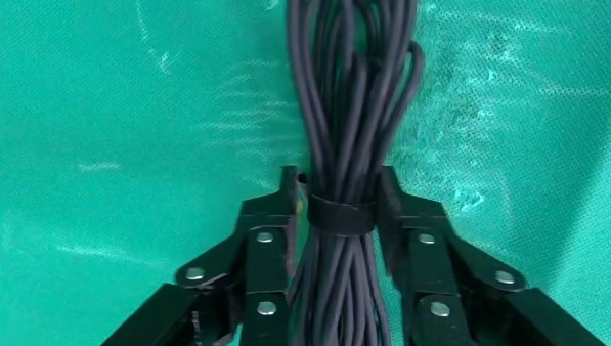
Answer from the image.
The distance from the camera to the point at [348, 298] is 160 mm.
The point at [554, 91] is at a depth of 163 mm.
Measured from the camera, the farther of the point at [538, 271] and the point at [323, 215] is the point at [538, 271].
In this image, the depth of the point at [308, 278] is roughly 162 mm.
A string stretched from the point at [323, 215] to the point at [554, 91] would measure 97 mm.
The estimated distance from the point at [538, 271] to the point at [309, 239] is 98 mm.
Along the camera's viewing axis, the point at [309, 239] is 162 mm out.
